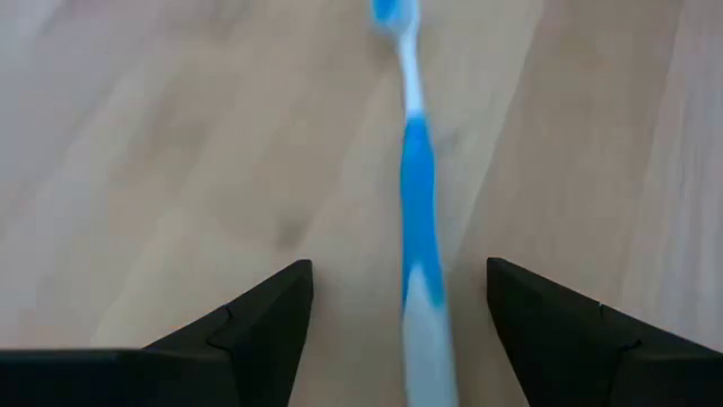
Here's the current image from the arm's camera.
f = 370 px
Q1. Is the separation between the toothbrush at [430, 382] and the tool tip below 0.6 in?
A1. nope

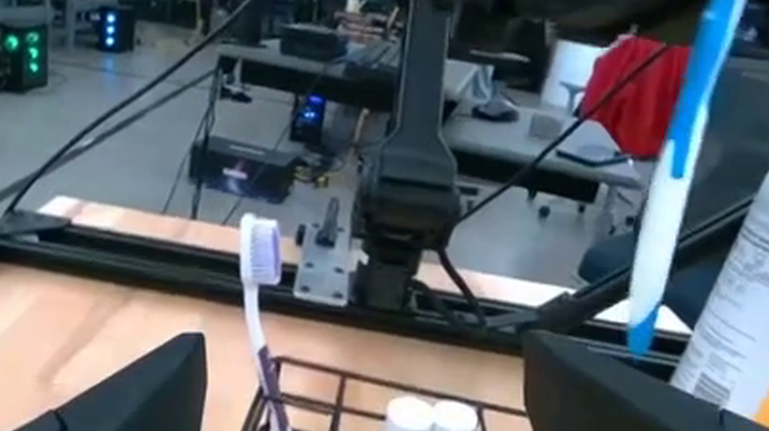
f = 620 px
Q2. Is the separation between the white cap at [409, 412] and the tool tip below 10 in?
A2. yep

